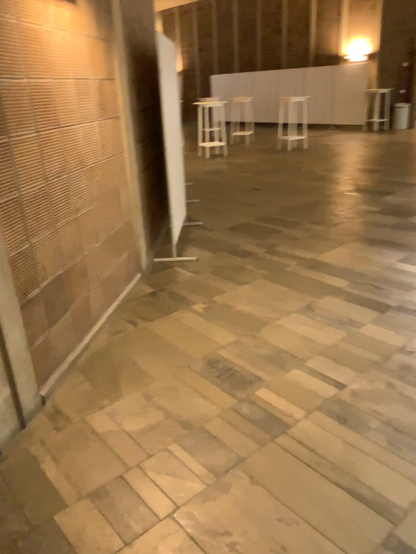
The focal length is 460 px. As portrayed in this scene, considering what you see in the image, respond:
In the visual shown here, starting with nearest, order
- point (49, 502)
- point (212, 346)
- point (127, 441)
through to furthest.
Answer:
point (49, 502) → point (127, 441) → point (212, 346)

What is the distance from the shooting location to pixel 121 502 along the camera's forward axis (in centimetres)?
181

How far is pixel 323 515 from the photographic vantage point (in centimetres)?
171

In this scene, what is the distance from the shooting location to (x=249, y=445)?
2.06 meters

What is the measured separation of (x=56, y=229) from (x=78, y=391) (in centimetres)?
90

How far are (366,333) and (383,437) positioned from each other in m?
0.95

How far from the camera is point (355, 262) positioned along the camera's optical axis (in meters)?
4.07

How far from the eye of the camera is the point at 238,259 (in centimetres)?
426

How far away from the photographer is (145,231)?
415 cm

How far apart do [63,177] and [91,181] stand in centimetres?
38

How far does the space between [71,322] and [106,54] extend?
1.85 m

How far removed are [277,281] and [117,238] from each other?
1327 millimetres

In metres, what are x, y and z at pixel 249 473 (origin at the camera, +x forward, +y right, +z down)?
(1.91, 0.17, 0.83)

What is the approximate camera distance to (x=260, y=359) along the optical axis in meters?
2.70

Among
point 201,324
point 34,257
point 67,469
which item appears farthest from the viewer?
point 201,324

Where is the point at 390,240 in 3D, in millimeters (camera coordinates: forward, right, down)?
(4547, 1793, -349)

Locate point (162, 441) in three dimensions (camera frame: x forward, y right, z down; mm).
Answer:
(2113, -213, 765)

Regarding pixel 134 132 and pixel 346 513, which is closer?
pixel 346 513

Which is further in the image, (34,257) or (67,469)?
(34,257)

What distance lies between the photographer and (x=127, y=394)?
8.08 feet

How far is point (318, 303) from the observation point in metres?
3.35

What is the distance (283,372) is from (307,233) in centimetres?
256

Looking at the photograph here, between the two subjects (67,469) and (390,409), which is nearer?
(67,469)
